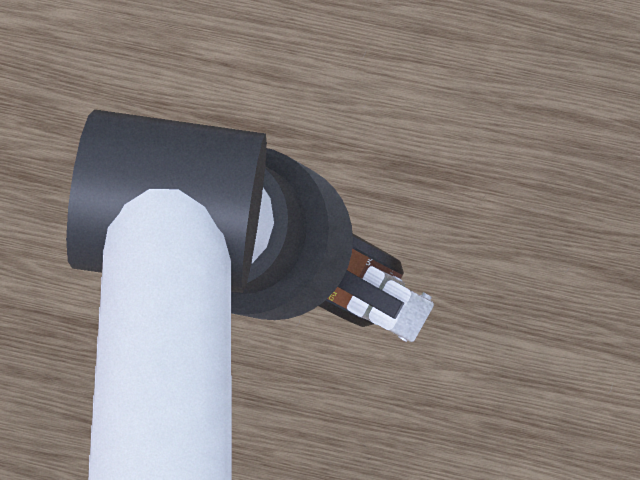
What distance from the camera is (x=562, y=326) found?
2070 mm

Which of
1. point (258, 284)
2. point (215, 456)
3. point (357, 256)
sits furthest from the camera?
point (357, 256)

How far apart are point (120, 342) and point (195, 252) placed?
46mm

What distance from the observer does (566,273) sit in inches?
82.52

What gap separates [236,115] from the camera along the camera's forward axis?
85.25 inches

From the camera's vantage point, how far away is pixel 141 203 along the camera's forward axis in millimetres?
659

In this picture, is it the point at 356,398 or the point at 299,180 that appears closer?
the point at 299,180

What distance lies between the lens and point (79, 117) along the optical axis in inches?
84.97

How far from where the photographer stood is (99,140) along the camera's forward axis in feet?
2.191

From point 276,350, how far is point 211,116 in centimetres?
28.4

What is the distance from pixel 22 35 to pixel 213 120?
238 millimetres

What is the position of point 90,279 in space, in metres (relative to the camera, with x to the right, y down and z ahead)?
(-0.241, 0.041, 2.076)

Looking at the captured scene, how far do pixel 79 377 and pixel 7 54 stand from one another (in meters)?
0.394

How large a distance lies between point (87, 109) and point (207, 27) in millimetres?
167

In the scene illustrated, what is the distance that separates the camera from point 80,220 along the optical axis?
665mm

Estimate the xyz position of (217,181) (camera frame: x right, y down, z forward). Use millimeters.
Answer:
(-34, -20, 663)

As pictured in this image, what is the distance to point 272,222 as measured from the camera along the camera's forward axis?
0.751 metres

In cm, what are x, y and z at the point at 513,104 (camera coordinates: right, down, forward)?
(21.3, -14.9, 218.2)

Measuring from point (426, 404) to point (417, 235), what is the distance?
0.629 ft

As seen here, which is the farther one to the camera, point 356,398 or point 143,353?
point 356,398

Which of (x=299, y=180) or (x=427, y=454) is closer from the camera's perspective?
(x=299, y=180)

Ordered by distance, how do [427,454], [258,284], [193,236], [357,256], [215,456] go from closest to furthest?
[215,456] < [193,236] < [258,284] < [357,256] < [427,454]

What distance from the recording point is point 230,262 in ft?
2.183
